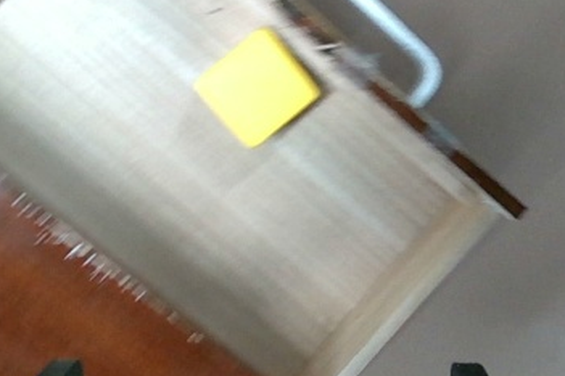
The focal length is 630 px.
- Would a gripper nudging the white handle straight to the image's vertical midline push it left or right?
- Left
- If the arm is centered on the white handle and needs to be centered on the yellow block at (258,87), does it move right or left in the camera view?
- Left
